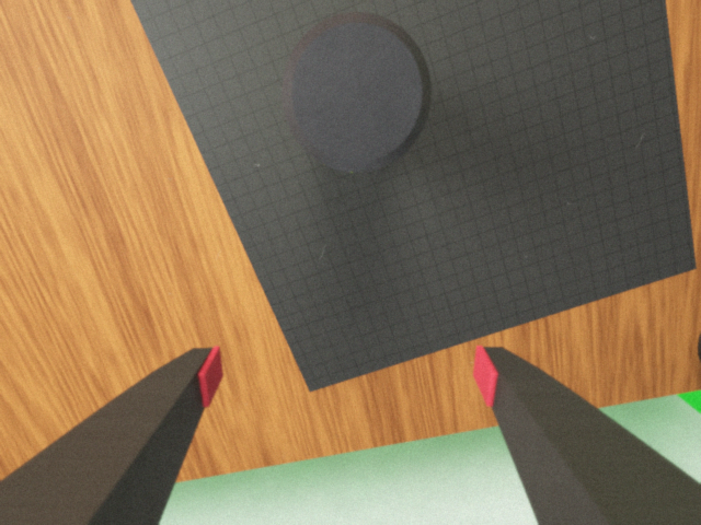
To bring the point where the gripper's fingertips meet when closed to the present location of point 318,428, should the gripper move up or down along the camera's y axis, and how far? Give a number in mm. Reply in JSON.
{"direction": "down", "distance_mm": 104}

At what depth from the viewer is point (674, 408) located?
2.095 ft

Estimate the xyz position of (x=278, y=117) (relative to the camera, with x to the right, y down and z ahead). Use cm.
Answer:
(-4.7, -9.5, 27.2)

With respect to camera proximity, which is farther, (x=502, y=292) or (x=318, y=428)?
(x=318, y=428)

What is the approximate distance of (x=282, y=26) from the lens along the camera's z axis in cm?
25.6

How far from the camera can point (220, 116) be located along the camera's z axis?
27.2 cm

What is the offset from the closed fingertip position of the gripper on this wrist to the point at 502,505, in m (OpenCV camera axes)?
(0.199, 0.285, 0.403)

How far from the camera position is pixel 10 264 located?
0.302 m

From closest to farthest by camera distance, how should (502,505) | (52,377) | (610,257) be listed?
1. (610,257)
2. (52,377)
3. (502,505)

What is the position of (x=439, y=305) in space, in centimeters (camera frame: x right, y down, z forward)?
(6.7, 3.2, 31.4)

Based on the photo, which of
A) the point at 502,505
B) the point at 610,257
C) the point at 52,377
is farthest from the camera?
the point at 502,505

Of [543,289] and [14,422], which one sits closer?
[543,289]

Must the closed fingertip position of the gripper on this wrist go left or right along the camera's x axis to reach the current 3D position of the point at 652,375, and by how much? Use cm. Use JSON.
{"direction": "right", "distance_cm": 24.2}

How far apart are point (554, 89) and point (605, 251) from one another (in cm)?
12.1

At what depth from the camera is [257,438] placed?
0.350 meters

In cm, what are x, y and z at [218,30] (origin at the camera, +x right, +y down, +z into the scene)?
(-8.1, -14.3, 25.7)

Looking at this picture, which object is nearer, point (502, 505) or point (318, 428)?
point (318, 428)

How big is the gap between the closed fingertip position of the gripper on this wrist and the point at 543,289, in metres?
0.222

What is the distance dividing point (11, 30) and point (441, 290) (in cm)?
32.5

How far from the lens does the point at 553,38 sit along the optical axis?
26.0cm

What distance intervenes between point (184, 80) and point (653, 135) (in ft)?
1.012

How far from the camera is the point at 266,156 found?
11.02 inches

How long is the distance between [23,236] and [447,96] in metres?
0.308

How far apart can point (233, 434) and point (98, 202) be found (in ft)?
0.686

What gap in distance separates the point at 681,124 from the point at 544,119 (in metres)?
0.092

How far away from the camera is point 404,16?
0.255 m

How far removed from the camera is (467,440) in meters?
0.664
